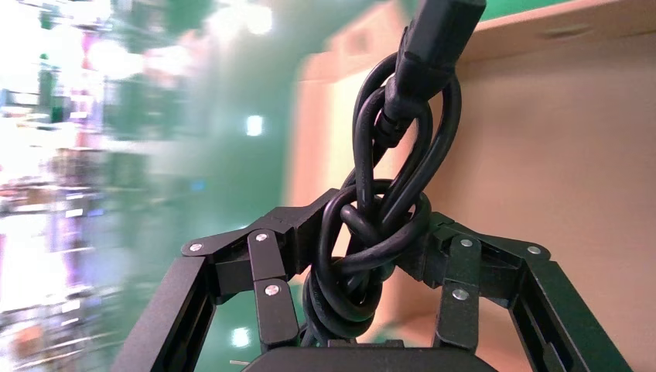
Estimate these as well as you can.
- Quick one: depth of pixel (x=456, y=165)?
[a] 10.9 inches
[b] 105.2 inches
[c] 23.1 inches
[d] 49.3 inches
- a
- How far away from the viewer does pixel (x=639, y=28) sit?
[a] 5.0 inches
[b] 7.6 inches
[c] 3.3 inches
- b
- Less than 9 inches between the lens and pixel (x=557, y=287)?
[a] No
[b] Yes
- b
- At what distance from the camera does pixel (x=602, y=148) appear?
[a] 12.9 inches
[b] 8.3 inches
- b
